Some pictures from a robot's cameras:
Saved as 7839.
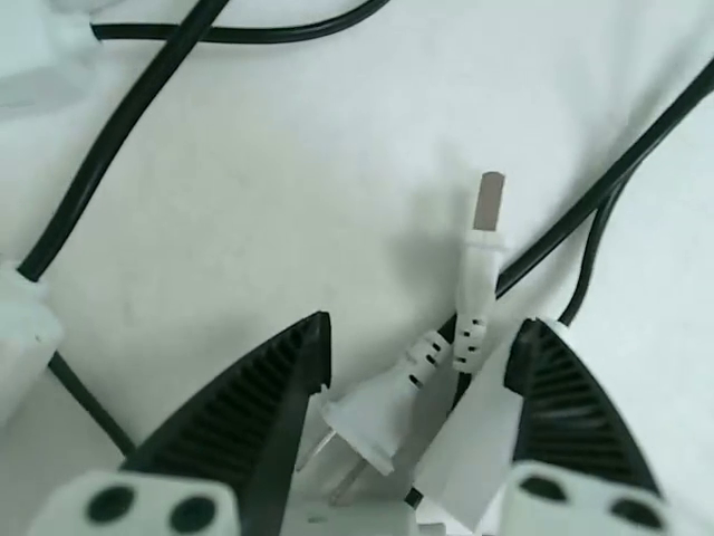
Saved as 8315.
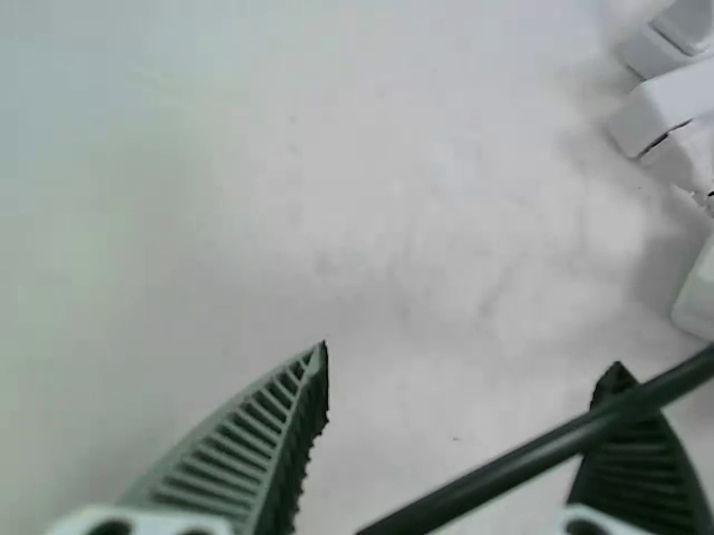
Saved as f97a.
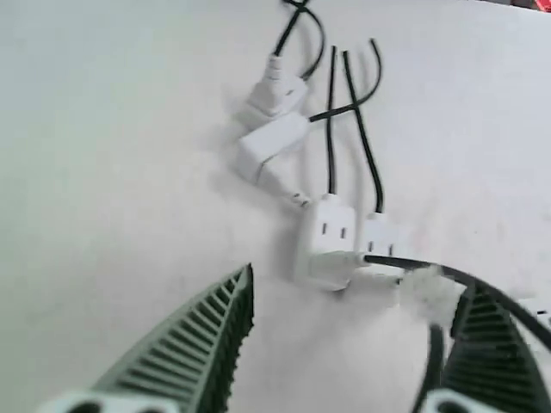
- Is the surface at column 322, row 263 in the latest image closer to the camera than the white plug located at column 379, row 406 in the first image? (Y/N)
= N
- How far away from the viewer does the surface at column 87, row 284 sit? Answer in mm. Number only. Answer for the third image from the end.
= 136
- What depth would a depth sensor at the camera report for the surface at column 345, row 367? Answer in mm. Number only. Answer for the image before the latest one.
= 192
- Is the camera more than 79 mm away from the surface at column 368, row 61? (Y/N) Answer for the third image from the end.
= Y
